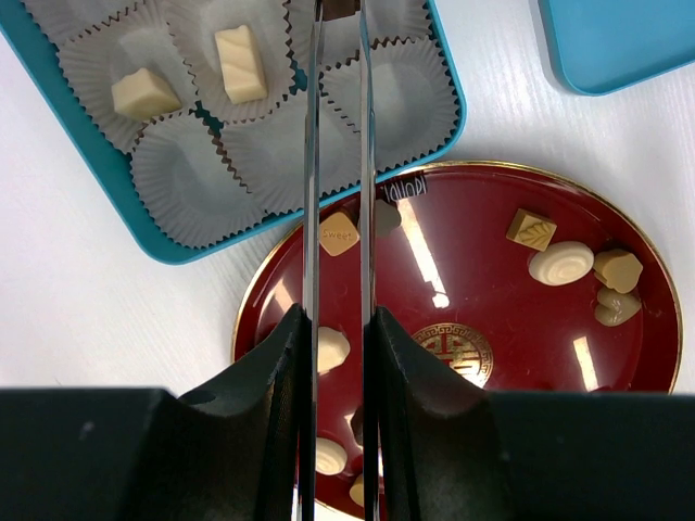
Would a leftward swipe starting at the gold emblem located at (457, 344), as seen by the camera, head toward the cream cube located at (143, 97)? yes
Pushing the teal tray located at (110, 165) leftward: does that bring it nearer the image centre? no
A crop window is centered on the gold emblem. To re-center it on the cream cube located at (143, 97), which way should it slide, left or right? left
